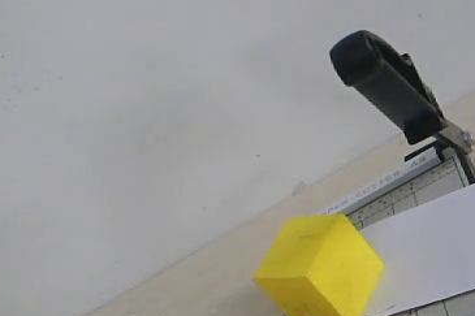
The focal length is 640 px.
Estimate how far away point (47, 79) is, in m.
0.683
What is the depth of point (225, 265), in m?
0.736
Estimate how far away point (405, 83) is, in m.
0.304
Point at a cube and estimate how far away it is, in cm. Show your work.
Pixel: (320, 272)
Endpoints: (274, 242), (371, 298)
Apparent size = sqrt((371 - 274)^2 + (298 - 242)^2) = 112 px
Real size ≈ 8.3 cm
Depth = focal length * real size / apparent size = 640 * 8.3 / 112 = 47.4 cm
